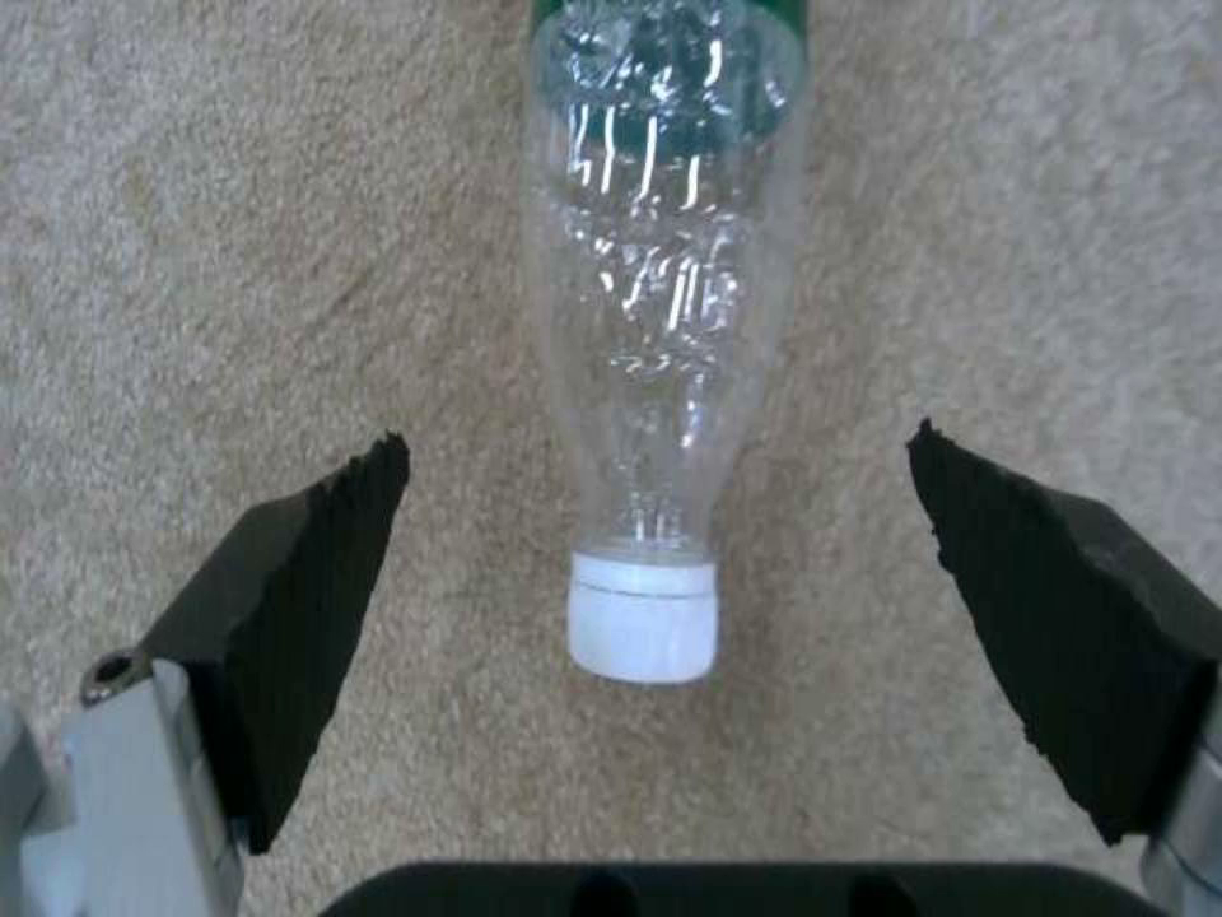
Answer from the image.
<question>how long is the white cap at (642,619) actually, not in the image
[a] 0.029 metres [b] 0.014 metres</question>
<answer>[a] 0.029 metres</answer>
